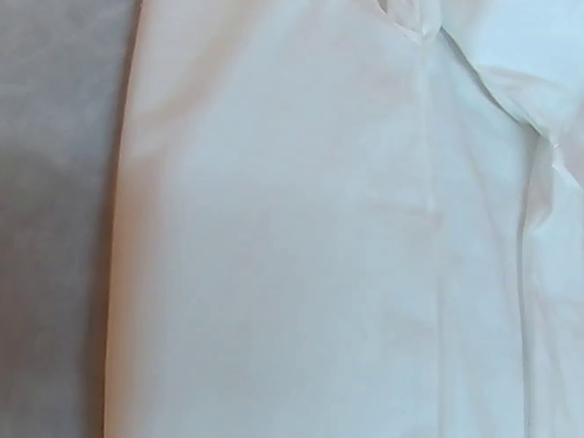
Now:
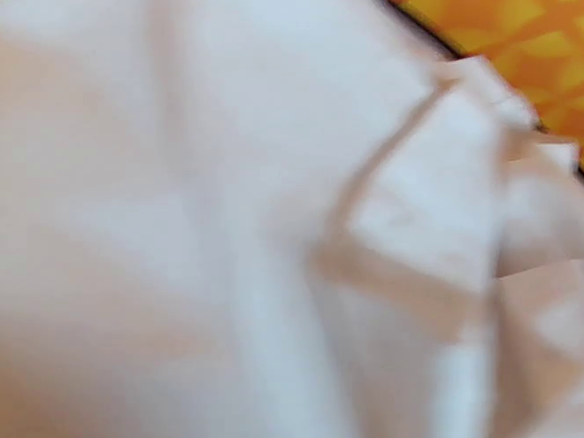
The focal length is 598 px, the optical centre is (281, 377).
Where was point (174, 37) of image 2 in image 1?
out of view
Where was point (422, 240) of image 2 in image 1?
out of view
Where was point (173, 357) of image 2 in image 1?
out of view
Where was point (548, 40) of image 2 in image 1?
out of view
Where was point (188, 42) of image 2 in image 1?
out of view
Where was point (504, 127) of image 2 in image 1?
out of view
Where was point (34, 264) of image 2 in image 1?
out of view
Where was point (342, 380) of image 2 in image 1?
out of view
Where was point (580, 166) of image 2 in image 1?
out of view
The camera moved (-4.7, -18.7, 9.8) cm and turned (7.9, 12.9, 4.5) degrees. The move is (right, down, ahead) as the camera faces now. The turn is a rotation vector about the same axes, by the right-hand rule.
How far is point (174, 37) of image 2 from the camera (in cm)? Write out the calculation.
In image 1: out of view, so can't triangulate
Depth by eye ≈ 13.6 cm
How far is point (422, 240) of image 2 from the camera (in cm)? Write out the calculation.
In image 1: out of view, so can't triangulate
Depth by eye ≈ 18.7 cm
